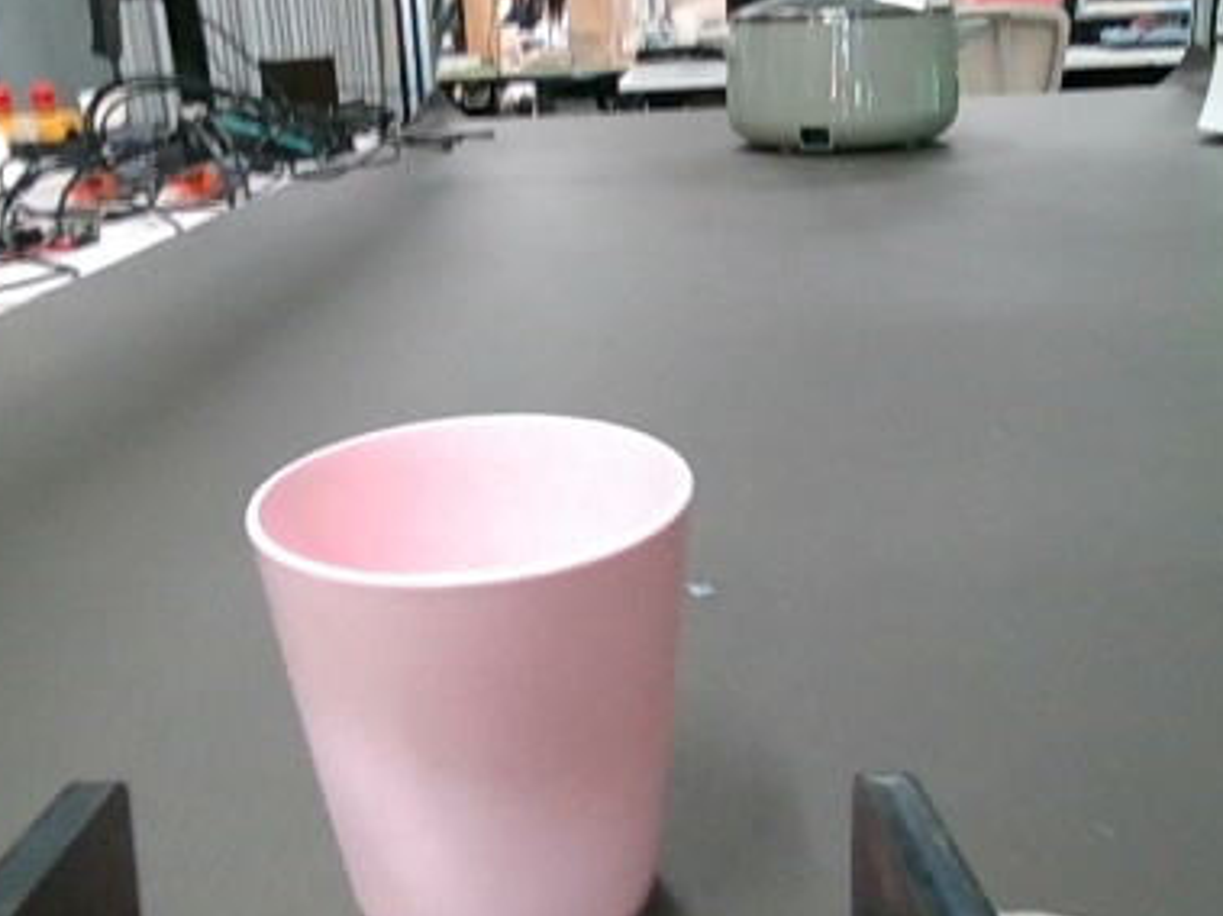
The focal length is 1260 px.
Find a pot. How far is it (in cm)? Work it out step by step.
Location: (840, 59)
Endpoints: (730, 53), (956, 53)
Size in pixels = 956 − 730 = 226 px
Actual size ≈ 23.0 cm
Distance = focal length × actual size / size in pixels = 1260 × 23.0 / 226 = 128.2 cm
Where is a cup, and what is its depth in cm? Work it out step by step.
Location: (524, 769)
Endpoints: (310, 745), (680, 644)
Size in pixels = √((680 − 310)² + (745 − 644)²) = 384 px
Actual size ≈ 6.4 cm
Distance = focal length × actual size / size in pixels = 1260 × 6.4 / 384 = 21.0 cm
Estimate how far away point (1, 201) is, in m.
1.315
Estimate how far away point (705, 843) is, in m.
0.245
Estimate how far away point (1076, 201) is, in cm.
92.1
